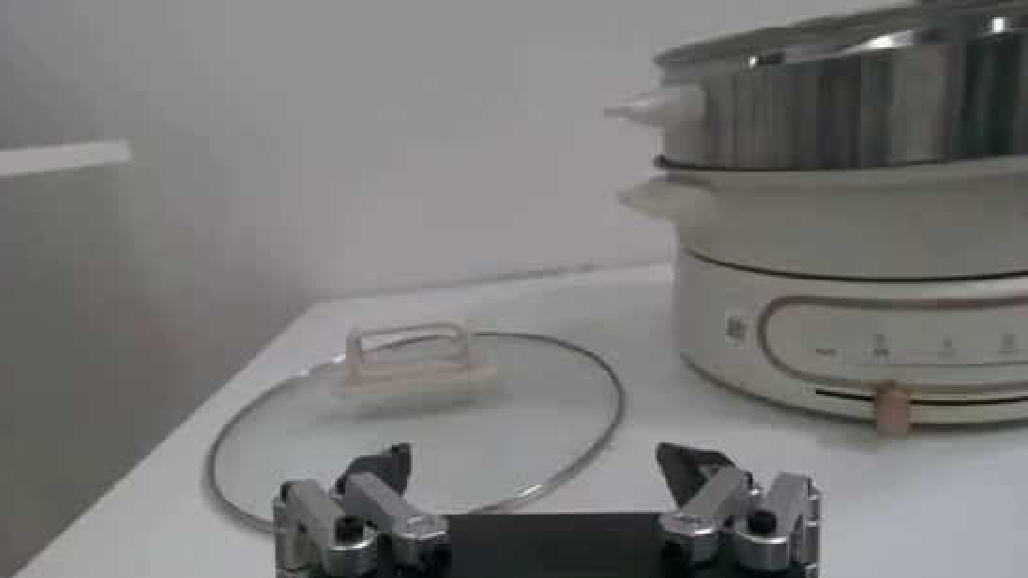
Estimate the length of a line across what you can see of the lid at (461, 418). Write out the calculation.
Physical size ≈ 29.2 cm
Edge pixels: (218, 438), (624, 405)
Size in the image = √((624 - 218)² + (438 - 405)²) = 407 px
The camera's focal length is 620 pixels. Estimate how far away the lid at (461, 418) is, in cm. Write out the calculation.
Distance = focal length · physical size / size in the image = 620 · 29.2 / 407 = 44.5 cm
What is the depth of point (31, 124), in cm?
75.8
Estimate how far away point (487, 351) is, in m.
0.547
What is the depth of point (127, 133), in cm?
75.4
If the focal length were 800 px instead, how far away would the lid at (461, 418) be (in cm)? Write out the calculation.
Distance = focal length · physical size / size in the image = 800 · 29.2 / 407 = 57.4 cm
